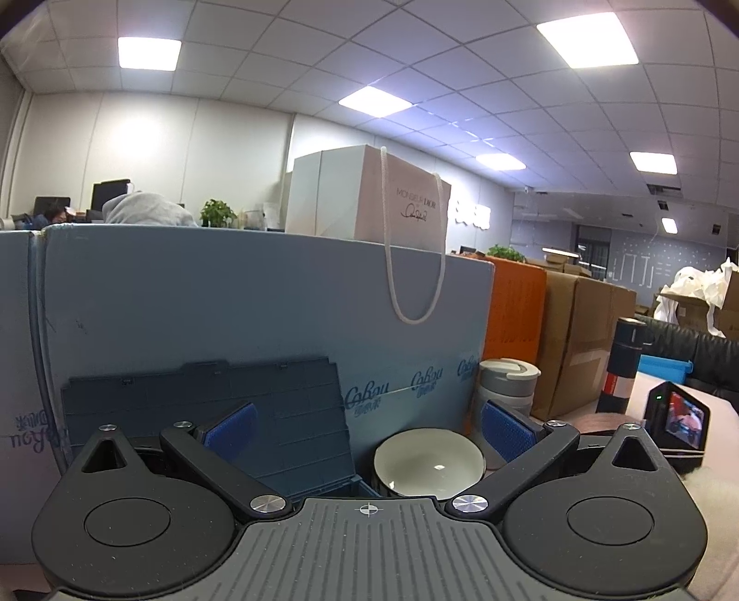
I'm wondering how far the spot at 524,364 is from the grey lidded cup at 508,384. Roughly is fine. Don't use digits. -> Sixty millimetres.
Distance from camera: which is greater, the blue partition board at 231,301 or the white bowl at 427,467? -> The white bowl.
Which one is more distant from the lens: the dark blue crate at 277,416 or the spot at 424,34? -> The spot at 424,34.
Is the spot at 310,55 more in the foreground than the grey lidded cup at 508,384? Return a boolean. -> False
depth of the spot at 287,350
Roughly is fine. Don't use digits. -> Two hundred forty-six millimetres.
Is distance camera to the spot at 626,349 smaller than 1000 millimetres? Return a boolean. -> True
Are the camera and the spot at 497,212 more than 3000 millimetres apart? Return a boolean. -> True
